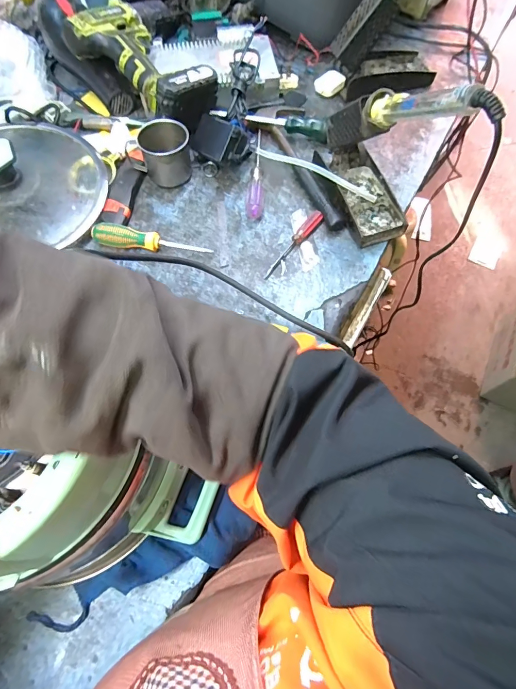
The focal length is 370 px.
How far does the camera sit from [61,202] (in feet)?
1.619

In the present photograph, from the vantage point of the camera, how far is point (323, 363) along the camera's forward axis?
225mm

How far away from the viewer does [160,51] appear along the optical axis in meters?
0.606

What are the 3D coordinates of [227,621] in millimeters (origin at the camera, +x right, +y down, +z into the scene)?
(-21, 184, 245)

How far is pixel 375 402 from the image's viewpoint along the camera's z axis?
223 mm

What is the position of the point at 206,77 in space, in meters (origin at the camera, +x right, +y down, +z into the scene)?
(-0.073, -0.380, 0.524)

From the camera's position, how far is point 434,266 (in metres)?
1.496

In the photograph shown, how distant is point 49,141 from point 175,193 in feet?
0.672

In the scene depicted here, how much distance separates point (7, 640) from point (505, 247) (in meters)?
1.847

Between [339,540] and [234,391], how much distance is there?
0.088 meters

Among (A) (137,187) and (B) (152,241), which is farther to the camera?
(A) (137,187)

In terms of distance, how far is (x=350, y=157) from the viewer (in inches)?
20.59

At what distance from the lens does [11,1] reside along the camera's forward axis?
66.6 centimetres

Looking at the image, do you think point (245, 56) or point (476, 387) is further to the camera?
point (476, 387)

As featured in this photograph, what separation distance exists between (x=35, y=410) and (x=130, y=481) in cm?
14.0

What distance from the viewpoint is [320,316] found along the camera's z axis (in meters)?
0.449

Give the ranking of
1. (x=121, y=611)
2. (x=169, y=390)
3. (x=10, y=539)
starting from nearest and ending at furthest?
(x=169, y=390) < (x=10, y=539) < (x=121, y=611)

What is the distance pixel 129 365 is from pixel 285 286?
0.323 metres

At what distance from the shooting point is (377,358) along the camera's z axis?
4.220 feet

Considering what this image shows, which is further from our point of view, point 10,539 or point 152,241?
point 152,241

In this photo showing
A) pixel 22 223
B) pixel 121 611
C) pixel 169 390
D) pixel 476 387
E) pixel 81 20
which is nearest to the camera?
pixel 169 390

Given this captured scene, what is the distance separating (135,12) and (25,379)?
2.186 ft

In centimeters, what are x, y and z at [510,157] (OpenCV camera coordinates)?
(124.4, -92.1, 180.7)
